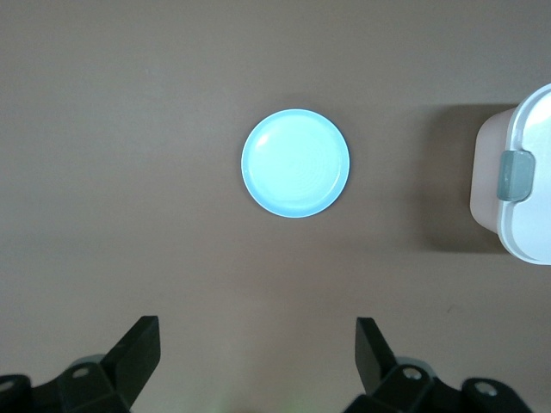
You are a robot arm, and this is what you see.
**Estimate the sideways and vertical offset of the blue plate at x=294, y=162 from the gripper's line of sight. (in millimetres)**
39 right, 109 up

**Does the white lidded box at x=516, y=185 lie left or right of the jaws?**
right

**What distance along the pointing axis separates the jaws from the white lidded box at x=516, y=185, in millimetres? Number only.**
266

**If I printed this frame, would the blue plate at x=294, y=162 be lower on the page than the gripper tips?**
No

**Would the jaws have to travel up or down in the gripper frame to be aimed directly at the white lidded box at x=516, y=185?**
up

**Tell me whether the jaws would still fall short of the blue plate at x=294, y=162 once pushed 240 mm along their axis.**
Yes

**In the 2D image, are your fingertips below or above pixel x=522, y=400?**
Above

